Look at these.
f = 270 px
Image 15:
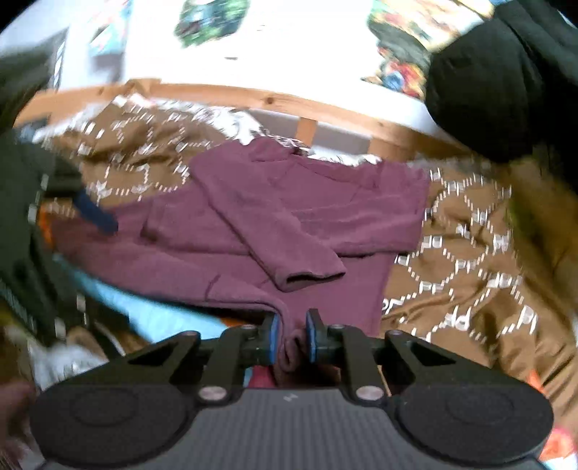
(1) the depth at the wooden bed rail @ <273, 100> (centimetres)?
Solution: 60.3 centimeters
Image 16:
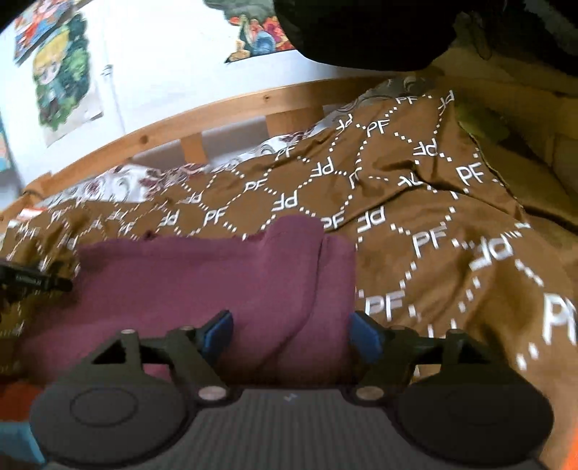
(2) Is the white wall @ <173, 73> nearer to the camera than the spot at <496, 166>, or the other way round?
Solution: the spot at <496, 166>
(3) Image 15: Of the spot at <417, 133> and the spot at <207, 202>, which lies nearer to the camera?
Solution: the spot at <207, 202>
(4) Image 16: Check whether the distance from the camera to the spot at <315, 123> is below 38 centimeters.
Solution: no
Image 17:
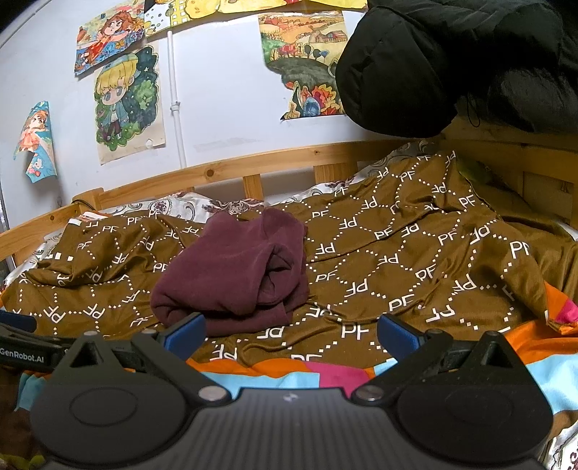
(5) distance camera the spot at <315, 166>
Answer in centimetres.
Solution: 67.6 centimeters
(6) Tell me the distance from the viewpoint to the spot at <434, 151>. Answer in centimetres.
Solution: 51.8 centimeters
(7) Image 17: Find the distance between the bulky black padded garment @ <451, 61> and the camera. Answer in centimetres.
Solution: 31.2 centimeters
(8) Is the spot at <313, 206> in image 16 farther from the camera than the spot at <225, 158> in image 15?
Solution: no
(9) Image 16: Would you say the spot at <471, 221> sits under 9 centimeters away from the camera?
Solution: no
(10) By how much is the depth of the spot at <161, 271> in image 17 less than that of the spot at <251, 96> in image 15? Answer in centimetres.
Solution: 15.1 centimeters
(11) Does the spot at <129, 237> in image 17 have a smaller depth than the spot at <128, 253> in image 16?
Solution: no
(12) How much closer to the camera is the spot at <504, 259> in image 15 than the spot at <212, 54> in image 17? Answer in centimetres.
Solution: 29.6 centimeters
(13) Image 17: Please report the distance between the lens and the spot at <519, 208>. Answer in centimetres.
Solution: 32.8 centimeters
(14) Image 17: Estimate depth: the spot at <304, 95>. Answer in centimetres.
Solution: 66.8 centimeters
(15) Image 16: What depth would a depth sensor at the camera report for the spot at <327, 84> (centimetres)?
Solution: 45.5 centimeters
